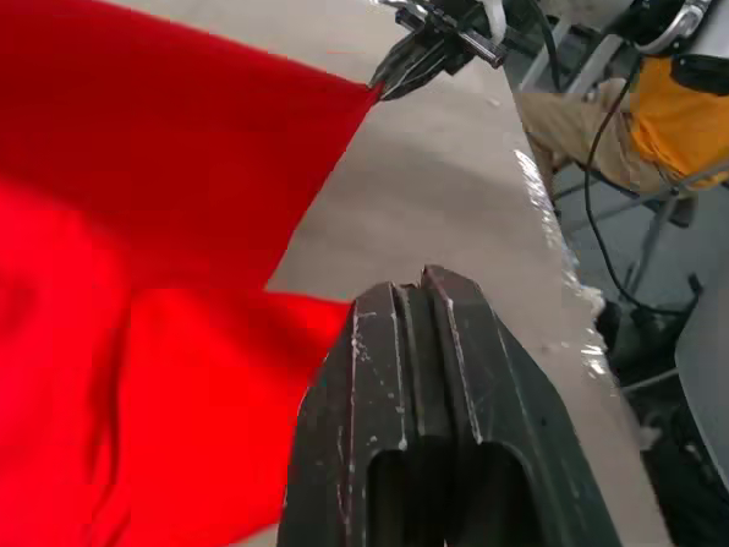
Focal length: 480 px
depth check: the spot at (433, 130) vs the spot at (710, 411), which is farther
spot at (433, 130)

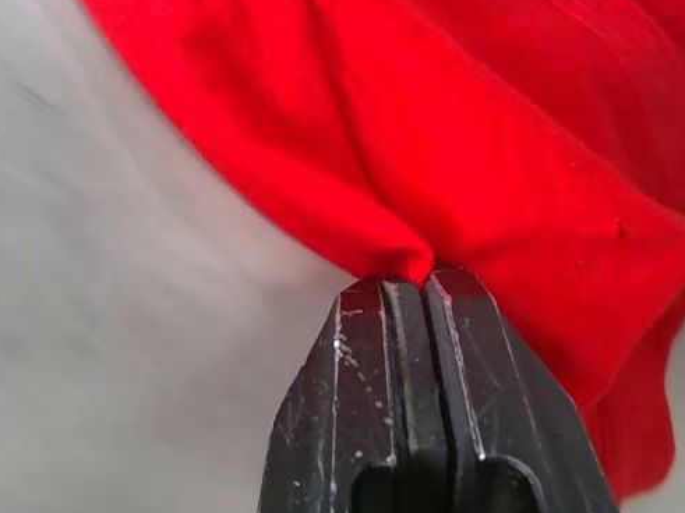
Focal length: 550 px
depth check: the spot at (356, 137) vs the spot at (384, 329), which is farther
spot at (356, 137)

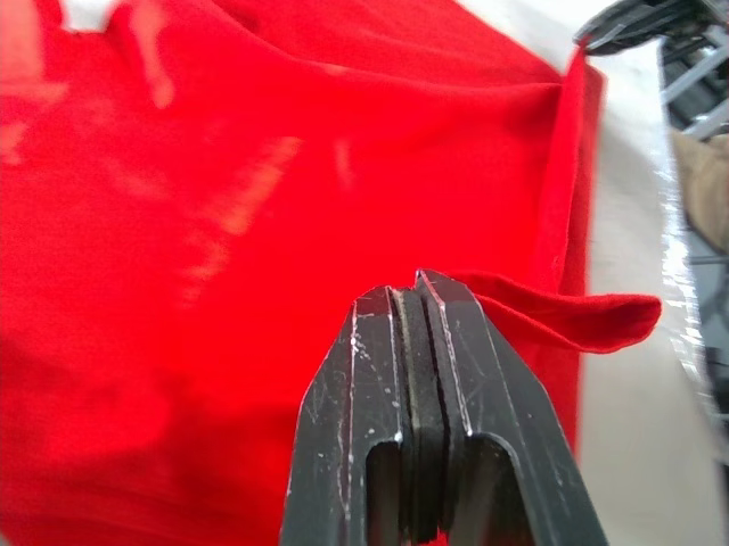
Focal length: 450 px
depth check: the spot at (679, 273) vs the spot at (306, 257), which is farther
spot at (679, 273)

